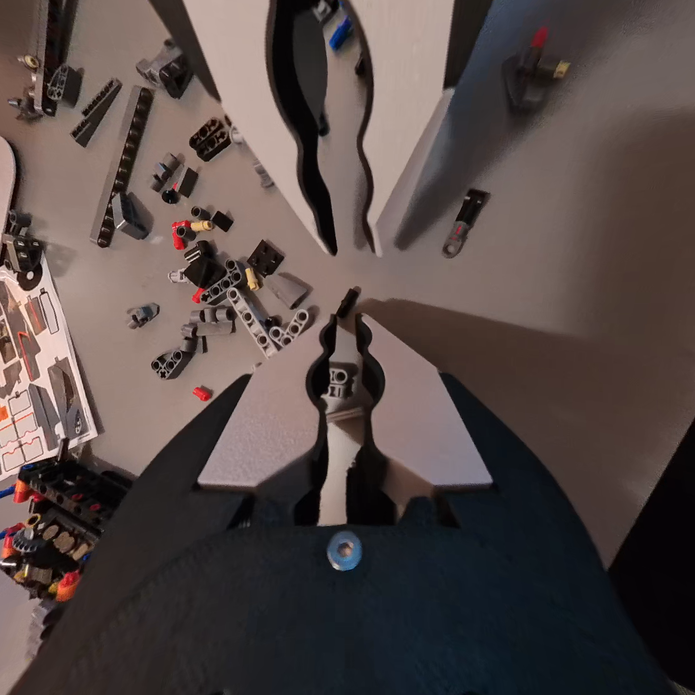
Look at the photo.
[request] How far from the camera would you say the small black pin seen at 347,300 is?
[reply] 15.1 centimetres.
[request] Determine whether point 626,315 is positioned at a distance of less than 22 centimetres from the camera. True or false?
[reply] True.
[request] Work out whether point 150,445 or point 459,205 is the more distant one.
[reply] Point 150,445.
